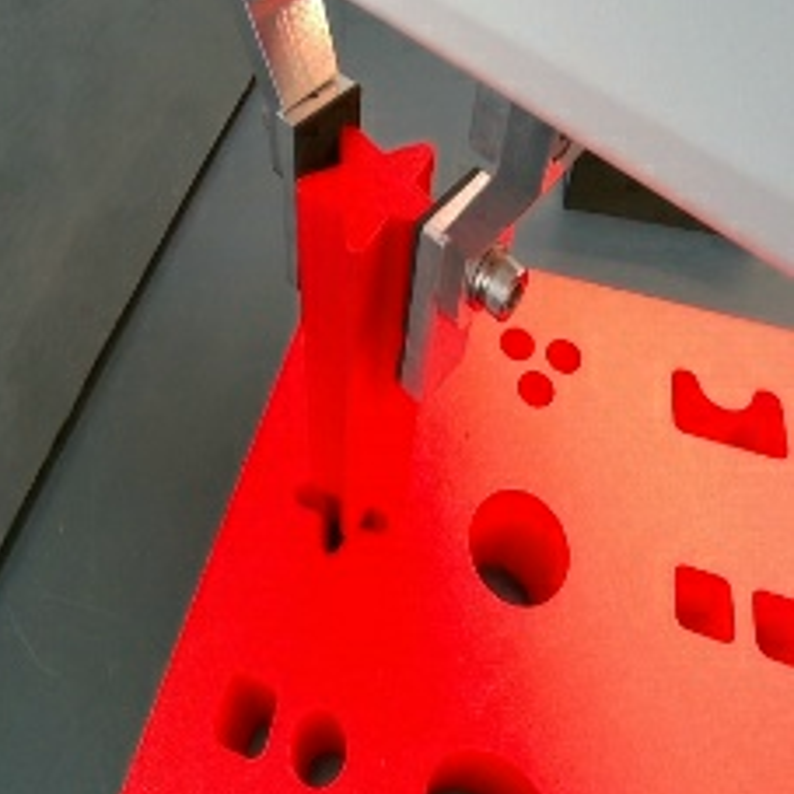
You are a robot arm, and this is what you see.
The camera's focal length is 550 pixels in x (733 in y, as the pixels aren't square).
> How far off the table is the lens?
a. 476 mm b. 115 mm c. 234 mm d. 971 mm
c
